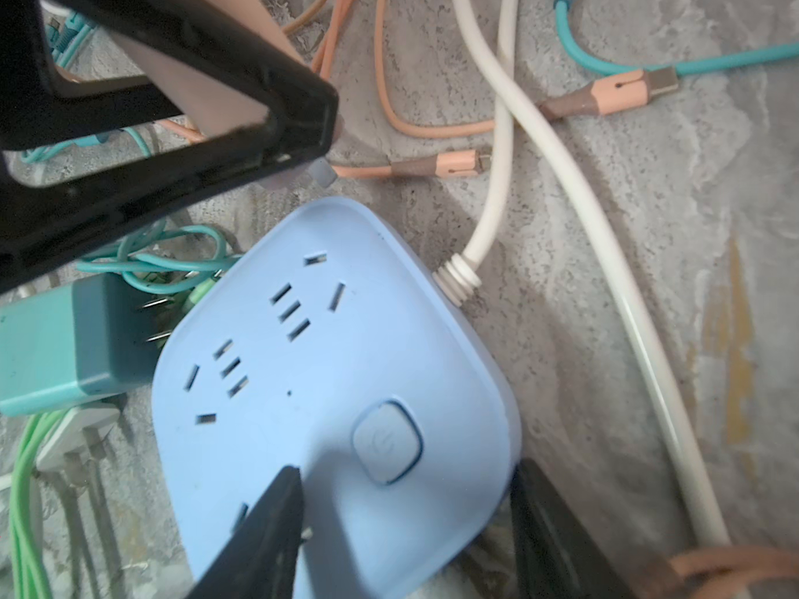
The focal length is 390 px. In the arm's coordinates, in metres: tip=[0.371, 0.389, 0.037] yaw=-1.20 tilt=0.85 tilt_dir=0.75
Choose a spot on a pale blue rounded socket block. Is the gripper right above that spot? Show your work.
Pale blue rounded socket block: at (338, 383)
Where the gripper would land: (392, 486)
Gap right in the image ≈ -0.013 m
Gap up in the image ≈ 0.022 m
Image right, in the arm's axes = (cos(yaw), sin(yaw)) = (cos(-1.20), sin(-1.20)) = (0.362, -0.932)
Image up, in the arm's axes = (-sin(yaw), cos(yaw)) = (0.932, 0.362)
Move = gap right × image right + gap up × image up = -0.013 × (0.362, -0.932) + 0.022 × (0.932, 0.362) = (0.016, 0.020) m
Goal = tip + move = (0.371, 0.389) + (0.016, 0.020) = (0.387, 0.409) m
Length of the move = √(0.016² + 0.020²) = 0.026 m
Lined up (within 0.02 m)? 0.026 ≥ 0.02, so no
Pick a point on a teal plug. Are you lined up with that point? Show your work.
Teal plug: at (61, 346)
Where the gripper would land: (392, 486)
Gap right in the image ≈ -0.125 m
Gap up in the image ≈ 0.036 m
Image right, in the arm's axes = (cos(yaw), sin(yaw)) = (cos(-1.20), sin(-1.20)) = (0.362, -0.932)
Image up, in the arm's axes = (-sin(yaw), cos(yaw)) = (0.932, 0.362)
Move = gap right × image right + gap up × image up = -0.125 × (0.362, -0.932) + 0.036 × (0.932, 0.362) = (-0.012, 0.130) m
Goal = tip + move = (0.371, 0.389) + (-0.012, 0.130) = (0.359, 0.519) m
Length of the move = √((-0.012)² + 0.130²) = 0.131 m
Lined up (within 0.02 m)? 0.131 ≥ 0.02, so no
